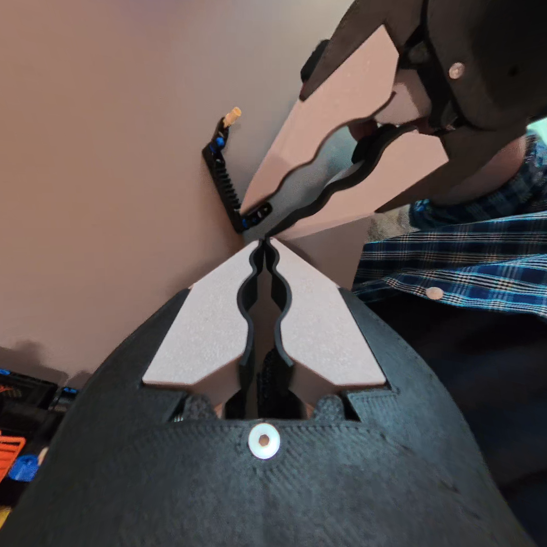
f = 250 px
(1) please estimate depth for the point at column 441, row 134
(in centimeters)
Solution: Looks like 12.0 cm.
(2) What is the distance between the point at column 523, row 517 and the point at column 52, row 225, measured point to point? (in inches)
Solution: They're about 10.8 in apart.
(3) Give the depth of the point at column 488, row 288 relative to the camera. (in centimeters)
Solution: It's about 17.5 cm away.
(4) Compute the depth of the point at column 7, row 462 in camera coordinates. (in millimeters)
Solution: Close to 85 mm.
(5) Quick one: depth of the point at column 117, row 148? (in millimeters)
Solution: It's 124 mm away.
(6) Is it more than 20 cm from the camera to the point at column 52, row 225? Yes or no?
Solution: No.
